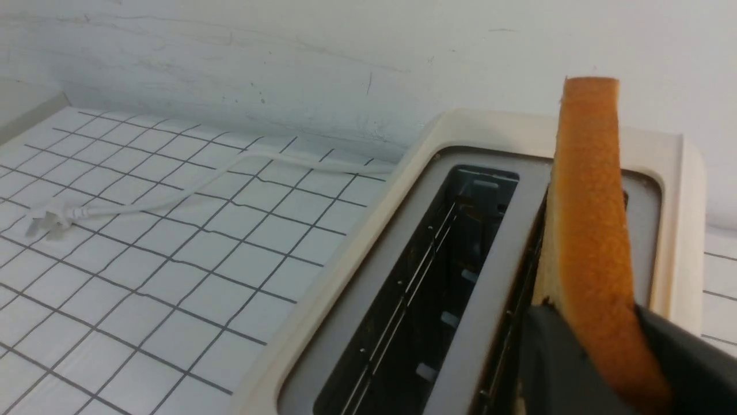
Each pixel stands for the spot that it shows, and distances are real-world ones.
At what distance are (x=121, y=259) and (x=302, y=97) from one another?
0.243 metres

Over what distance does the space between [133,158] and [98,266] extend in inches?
8.23

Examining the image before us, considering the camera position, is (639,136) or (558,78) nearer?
(639,136)

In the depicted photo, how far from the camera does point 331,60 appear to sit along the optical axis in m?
0.507

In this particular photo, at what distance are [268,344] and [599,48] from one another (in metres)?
0.328

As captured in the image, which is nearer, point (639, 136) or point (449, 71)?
point (639, 136)

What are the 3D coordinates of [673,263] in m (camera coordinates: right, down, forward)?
(0.097, 0.015, 0.174)

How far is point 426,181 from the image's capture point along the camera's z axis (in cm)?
23.9

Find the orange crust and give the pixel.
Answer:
[587, 219]

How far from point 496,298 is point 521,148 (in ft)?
0.285

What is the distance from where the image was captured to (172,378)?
389 millimetres

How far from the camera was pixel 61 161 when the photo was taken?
68.9 cm

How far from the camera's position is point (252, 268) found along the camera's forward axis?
469mm

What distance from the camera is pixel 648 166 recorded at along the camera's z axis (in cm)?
21.2

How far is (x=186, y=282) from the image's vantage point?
0.468 m

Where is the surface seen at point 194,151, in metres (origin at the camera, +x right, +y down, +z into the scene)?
(-0.232, -0.082, 0.657)

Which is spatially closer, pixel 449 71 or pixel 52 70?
pixel 449 71

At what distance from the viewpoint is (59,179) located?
65.0 centimetres
